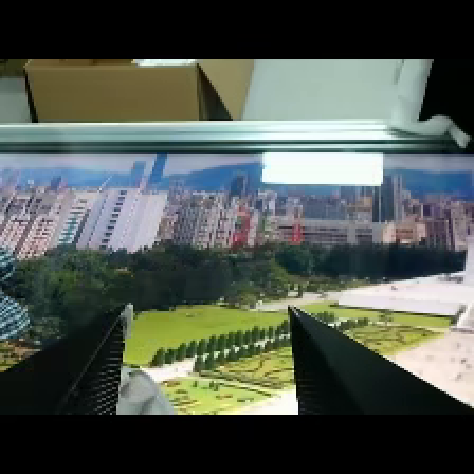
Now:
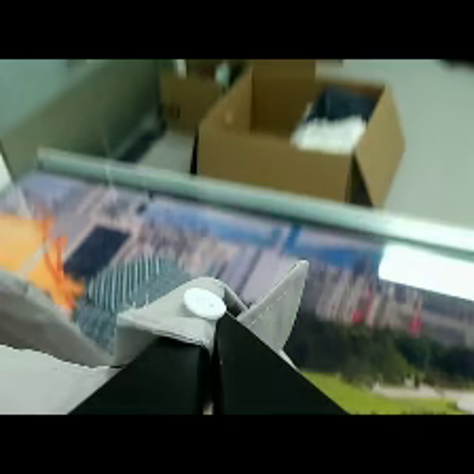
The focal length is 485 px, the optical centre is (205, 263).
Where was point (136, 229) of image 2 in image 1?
out of view
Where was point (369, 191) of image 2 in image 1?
[224, 104]
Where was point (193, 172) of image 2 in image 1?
[34, 120]
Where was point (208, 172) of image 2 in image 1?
[48, 118]
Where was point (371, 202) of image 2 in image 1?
[230, 115]
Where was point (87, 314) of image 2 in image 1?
out of view
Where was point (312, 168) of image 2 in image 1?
[158, 89]
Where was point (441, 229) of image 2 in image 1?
[270, 127]
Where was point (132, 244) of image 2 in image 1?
out of view
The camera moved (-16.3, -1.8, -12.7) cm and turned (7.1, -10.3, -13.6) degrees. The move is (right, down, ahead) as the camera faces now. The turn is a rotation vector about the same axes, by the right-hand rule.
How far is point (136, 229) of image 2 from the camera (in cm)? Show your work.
In image 1: out of view, so can't triangulate
Depth ≈ 114.1 cm
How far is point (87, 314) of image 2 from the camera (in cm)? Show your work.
In image 1: out of view, so can't triangulate
Depth ≈ 94.8 cm
